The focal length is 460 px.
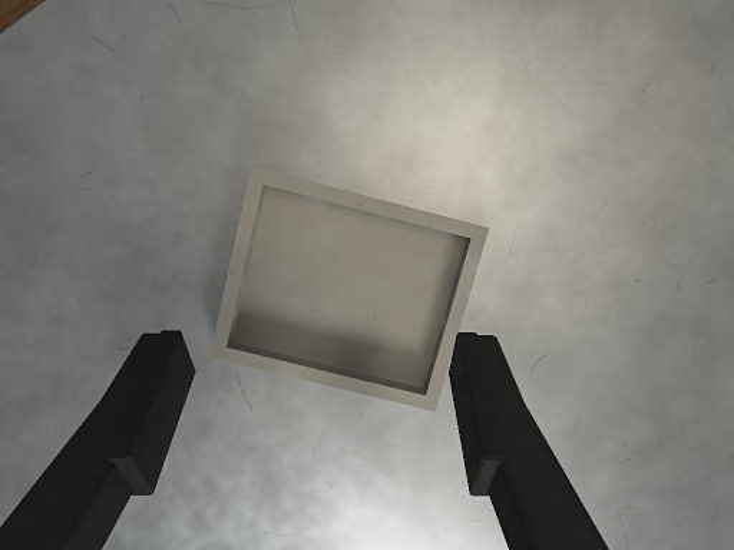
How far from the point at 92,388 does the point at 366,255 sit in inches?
6.73

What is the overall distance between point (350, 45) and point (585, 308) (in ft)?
0.618

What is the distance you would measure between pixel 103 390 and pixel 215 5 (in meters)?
0.214

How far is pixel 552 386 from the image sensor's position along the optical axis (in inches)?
10.16

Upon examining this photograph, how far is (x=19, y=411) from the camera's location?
257mm

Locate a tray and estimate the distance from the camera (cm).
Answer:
(346, 290), 24.6 cm

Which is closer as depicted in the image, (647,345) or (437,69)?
(437,69)

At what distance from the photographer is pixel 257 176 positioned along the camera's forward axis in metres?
0.227

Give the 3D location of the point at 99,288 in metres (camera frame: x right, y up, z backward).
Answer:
(-0.145, -0.007, -0.248)

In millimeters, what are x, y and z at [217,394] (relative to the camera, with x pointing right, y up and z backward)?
(-84, -67, -257)

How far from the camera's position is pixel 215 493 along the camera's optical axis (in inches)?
10.44

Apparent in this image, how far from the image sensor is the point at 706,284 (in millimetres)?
251

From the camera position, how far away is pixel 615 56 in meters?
0.233

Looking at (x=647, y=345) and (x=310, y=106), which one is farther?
(x=647, y=345)

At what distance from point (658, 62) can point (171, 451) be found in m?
0.337

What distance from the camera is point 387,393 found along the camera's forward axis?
0.244 meters

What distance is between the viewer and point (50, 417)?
0.845 feet
